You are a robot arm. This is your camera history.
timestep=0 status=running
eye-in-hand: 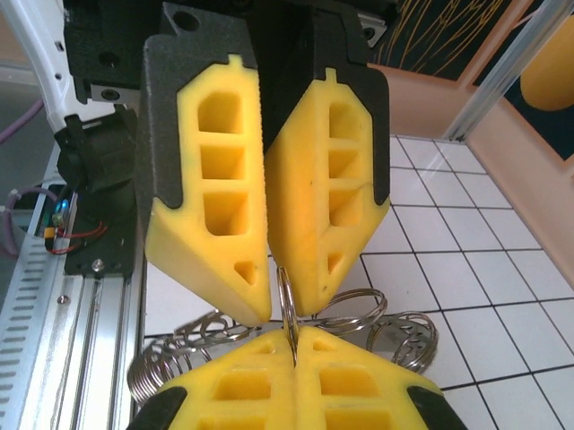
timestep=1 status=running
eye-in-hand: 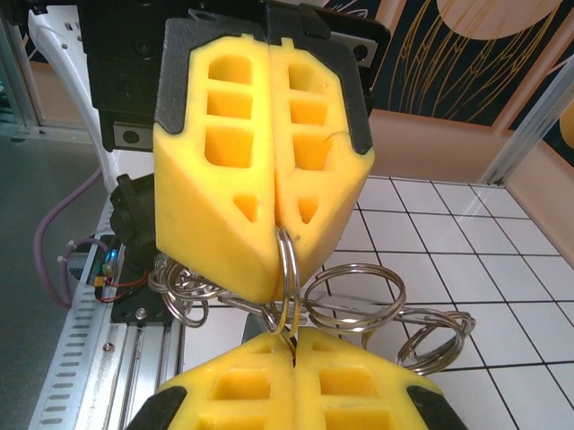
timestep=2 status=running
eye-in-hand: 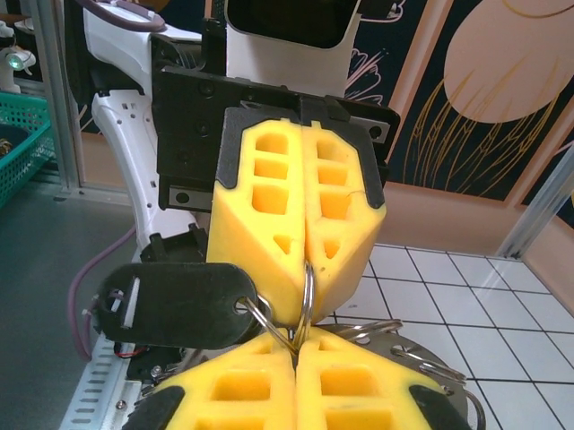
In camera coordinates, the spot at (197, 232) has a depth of 0.428 m.
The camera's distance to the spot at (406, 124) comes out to 0.693 m.
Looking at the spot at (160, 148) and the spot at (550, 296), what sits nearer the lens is the spot at (160, 148).
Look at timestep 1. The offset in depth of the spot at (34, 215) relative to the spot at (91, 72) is 0.392 m.
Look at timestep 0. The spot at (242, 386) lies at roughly 0.072 m from the camera.
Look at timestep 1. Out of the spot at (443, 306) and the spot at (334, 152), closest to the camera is the spot at (334, 152).
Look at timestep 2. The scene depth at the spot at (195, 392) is 0.062 m.
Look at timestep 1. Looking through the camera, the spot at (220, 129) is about 0.075 m away.
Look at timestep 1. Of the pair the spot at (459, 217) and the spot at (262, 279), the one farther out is the spot at (459, 217).
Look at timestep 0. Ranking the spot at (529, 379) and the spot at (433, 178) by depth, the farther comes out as the spot at (433, 178).
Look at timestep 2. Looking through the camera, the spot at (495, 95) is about 0.671 m away.
